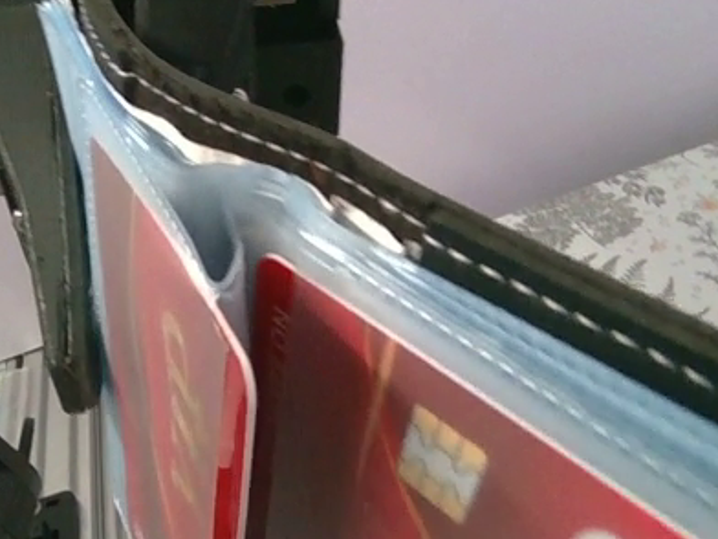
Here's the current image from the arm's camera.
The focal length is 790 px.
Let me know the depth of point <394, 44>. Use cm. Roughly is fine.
About 69 centimetres.
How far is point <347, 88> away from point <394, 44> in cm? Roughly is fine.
Roughly 5 centimetres.
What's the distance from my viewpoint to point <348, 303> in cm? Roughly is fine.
Roughly 8 centimetres from the viewpoint.
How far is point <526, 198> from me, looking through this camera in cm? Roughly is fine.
81 centimetres, roughly.
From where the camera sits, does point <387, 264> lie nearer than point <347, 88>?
Yes
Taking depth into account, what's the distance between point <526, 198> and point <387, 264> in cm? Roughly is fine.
Roughly 76 centimetres.
